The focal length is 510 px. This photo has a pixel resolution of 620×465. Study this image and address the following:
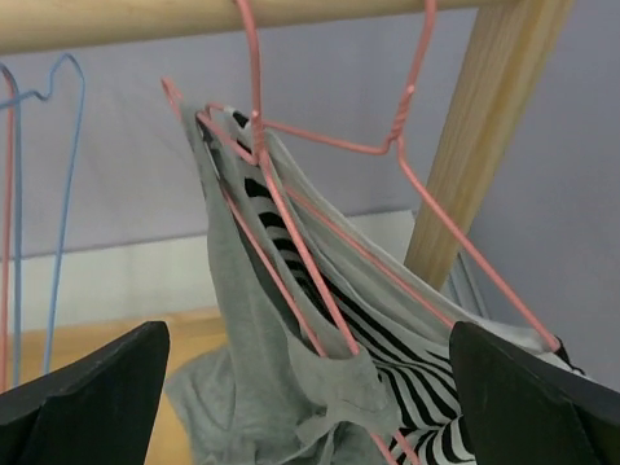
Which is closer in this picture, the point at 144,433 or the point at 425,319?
the point at 144,433

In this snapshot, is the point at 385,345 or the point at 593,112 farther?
the point at 593,112

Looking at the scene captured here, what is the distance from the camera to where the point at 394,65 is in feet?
2.04

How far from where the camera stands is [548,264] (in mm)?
586

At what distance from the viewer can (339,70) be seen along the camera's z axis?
616 mm

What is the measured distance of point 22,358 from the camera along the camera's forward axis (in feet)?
2.27

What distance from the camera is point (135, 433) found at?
11.8 cm

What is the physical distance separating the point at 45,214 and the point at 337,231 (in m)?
0.54

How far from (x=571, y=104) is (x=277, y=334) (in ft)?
1.21

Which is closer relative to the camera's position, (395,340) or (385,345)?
(395,340)

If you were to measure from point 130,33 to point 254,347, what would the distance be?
0.41 m

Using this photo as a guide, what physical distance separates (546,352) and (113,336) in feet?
1.90

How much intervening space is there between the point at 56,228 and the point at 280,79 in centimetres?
41.9

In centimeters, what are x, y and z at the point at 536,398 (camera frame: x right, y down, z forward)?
(4.1, 3.0, 8.9)

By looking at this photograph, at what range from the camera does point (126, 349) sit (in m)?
0.12

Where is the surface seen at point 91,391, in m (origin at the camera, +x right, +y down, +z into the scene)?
(-0.042, 0.031, 0.096)

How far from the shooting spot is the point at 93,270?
0.79 metres

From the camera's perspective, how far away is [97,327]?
67.9 cm

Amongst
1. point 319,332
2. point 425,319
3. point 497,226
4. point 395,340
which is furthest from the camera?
point 497,226

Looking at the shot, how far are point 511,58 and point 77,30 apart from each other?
17.7 cm

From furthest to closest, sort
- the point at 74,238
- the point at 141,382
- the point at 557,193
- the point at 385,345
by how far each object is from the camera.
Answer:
the point at 74,238 → the point at 557,193 → the point at 385,345 → the point at 141,382

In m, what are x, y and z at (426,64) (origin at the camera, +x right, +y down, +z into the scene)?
(0.142, -0.204, 0.628)

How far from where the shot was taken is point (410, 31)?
589 millimetres
